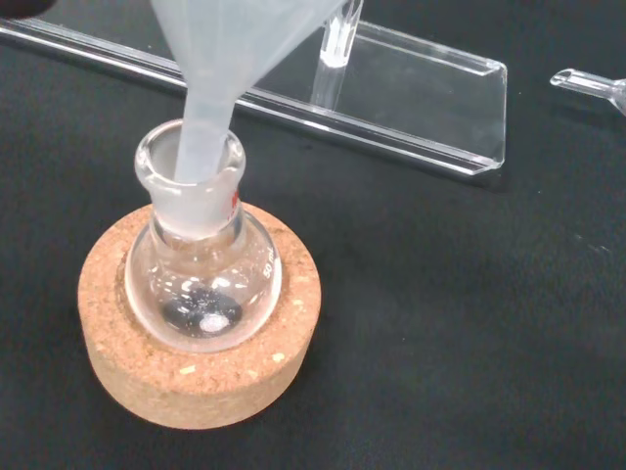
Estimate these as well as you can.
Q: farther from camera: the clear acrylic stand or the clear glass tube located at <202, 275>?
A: the clear acrylic stand
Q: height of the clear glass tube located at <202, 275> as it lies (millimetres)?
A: about 90 mm
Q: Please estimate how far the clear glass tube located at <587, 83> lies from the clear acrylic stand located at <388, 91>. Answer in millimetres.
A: about 126 mm
